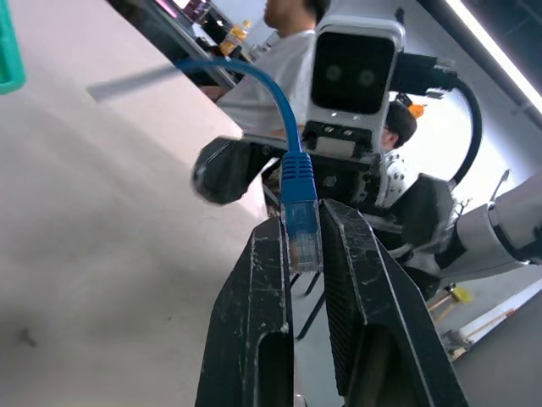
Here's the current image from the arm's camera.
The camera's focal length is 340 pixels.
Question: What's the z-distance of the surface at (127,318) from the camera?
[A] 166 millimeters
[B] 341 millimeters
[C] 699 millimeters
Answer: A

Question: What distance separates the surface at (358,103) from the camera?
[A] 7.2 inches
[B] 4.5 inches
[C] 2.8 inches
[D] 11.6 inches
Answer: A

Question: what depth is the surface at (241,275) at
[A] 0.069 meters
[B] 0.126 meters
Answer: A

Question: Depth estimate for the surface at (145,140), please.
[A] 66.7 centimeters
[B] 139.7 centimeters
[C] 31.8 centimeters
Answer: C

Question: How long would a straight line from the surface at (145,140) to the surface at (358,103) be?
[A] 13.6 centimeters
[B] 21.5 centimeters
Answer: B

